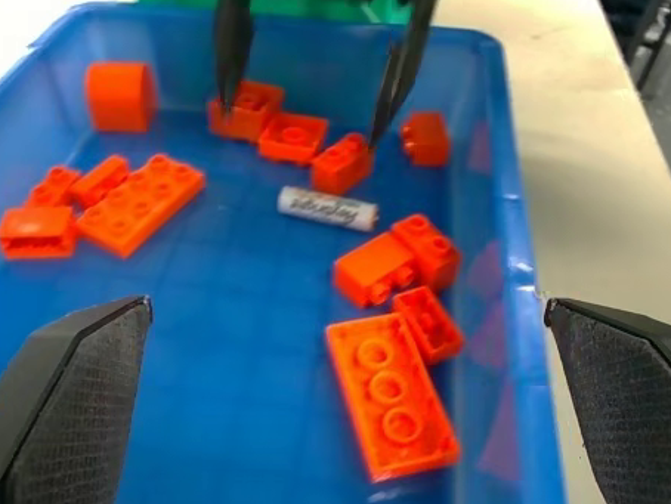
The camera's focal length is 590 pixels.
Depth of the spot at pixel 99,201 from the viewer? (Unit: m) 0.27 m.
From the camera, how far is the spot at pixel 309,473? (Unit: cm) 19 cm.
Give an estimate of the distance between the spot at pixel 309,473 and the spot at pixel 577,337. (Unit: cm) 12 cm.
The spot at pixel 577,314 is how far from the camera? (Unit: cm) 10 cm.
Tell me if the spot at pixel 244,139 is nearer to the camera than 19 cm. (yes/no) No.
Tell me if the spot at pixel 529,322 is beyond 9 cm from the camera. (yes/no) Yes.
